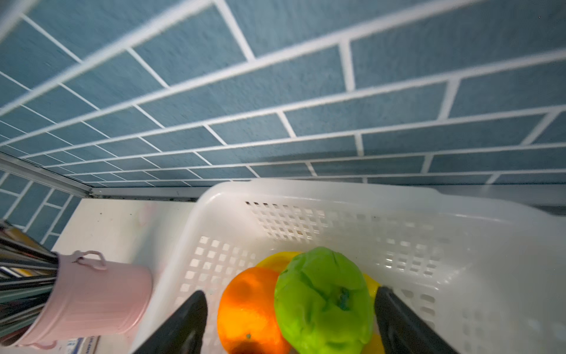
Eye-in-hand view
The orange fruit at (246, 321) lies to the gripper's left.
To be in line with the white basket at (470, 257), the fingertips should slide 13 centimeters to the right.
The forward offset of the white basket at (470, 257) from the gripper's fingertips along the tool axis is 4 centimeters.
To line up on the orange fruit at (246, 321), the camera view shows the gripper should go down.
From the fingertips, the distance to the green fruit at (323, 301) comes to 4 centimeters.
